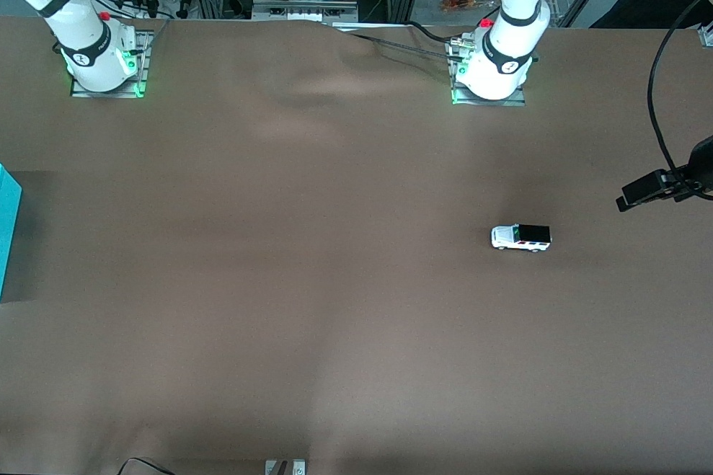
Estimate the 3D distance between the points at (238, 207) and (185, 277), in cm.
21.1
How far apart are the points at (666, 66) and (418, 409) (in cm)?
117.3
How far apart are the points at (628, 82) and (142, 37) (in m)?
1.33
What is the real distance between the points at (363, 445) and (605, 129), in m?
1.01
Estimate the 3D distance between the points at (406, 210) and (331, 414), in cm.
50.9
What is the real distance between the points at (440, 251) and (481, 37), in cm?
56.3
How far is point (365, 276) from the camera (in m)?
1.09
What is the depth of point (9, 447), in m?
0.97
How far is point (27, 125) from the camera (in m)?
1.22
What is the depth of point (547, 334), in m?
1.05
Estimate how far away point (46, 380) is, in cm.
101.7
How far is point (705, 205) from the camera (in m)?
1.15
